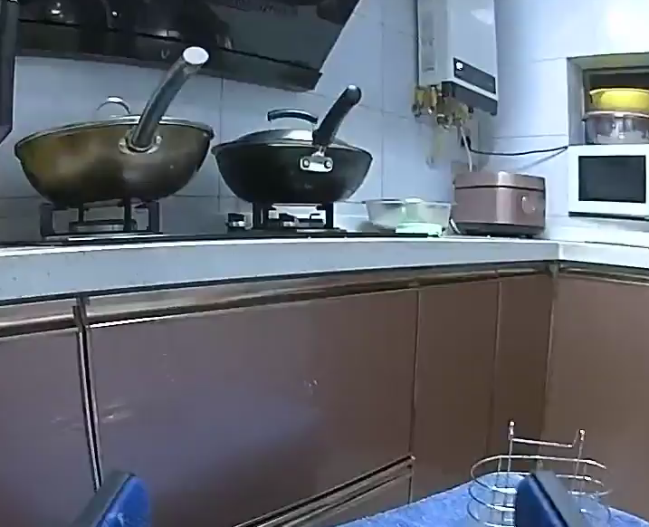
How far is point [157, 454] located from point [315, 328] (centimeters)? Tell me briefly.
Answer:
Just about 27.5cm.
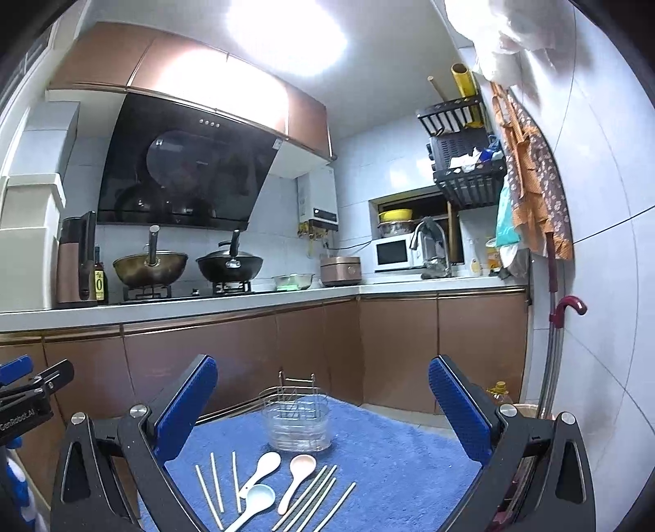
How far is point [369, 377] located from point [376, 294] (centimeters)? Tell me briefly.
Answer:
Just about 49.0cm.
